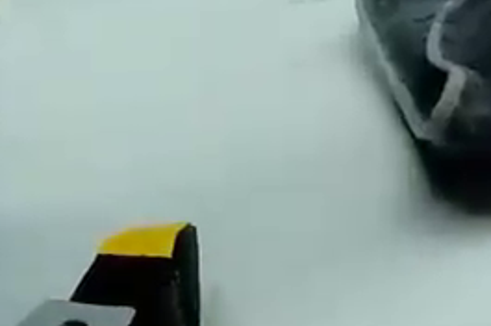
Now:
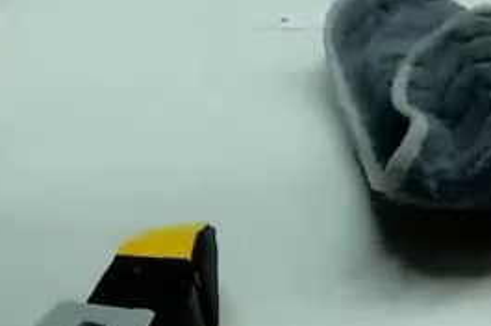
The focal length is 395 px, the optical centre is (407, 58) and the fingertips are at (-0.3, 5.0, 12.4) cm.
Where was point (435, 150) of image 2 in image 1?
[473, 99]
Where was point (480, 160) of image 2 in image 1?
out of view
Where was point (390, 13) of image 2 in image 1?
out of view
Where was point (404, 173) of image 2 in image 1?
[447, 121]
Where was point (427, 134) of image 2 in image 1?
[464, 84]
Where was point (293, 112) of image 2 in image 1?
[330, 78]
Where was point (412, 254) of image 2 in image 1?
[454, 198]
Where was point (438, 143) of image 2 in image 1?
[475, 92]
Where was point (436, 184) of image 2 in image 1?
[475, 129]
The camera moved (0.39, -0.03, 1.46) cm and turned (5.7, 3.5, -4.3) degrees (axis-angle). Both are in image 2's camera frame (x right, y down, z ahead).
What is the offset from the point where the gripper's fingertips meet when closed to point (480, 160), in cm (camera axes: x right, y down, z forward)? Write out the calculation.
Match in image 1: out of view, so can't triangulate
Estimated depth ≈ 14.7 cm
Right of the camera = (x − centre x) × depth ÷ focal length = (480 − 407) × 14.7 ÷ 395 = 2.7 cm
Down from the camera = (y − centre y) × depth ÷ focal length = (160 − 58) × 14.7 ÷ 395 = 3.8 cm
Offset = (right, down, depth) − fingertips = (2.7, 3.8, 14.7) − (-0.3, 5.0, 12.4) = (3.0, -1.2, 2.3) cm
Between the fingers? no
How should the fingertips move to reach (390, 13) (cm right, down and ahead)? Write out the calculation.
Match in image 1: out of view, so can't triangulate
Estimated depth ≈ 29.1 cm
Right of the camera = (x − centre x) × depth ÷ focal length = (390 − 407) × 29.1 ÷ 395 = -1.3 cm
Down from the camera = (y − centre y) × depth ÷ focal length = (13 − 58) × 29.1 ÷ 395 = -3.3 cm
Offset = (right, down, depth) − fingertips = (-1.3, -3.3, 29.1) − (-0.3, 5.0, 12.4) = (-1.0, -8.3, 16.7) cm
Between the fingers? no
